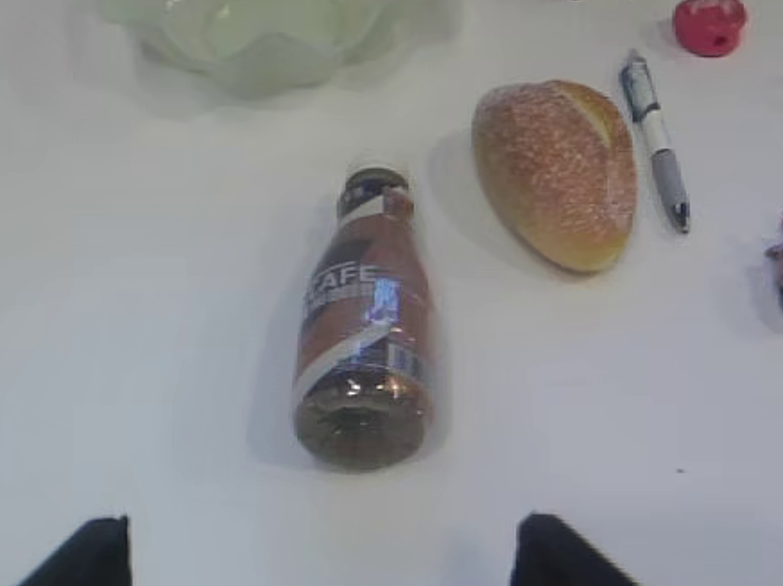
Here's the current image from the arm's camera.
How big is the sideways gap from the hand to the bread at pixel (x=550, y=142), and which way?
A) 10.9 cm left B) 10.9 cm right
B) 10.9 cm right
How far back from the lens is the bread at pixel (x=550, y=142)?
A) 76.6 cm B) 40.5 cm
B) 40.5 cm
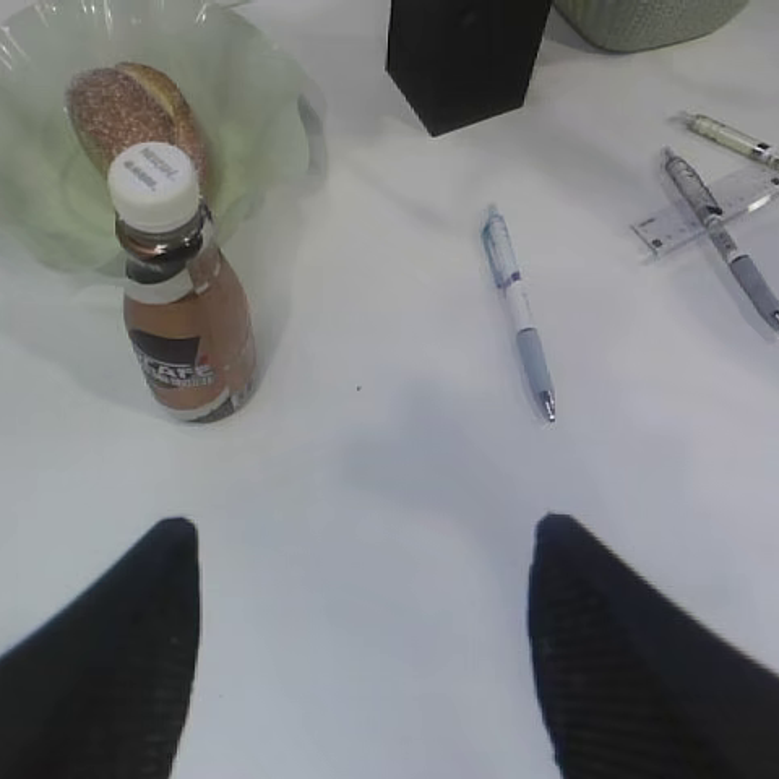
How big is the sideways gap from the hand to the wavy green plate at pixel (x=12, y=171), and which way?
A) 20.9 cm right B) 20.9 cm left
B) 20.9 cm left
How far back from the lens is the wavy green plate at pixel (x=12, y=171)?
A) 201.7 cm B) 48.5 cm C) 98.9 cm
B) 48.5 cm
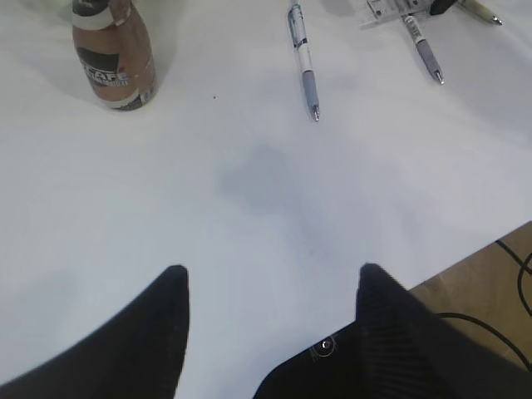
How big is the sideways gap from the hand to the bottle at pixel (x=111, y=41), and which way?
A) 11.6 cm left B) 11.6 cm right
A) 11.6 cm left
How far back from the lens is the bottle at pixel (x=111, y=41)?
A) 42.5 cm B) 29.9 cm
B) 29.9 cm
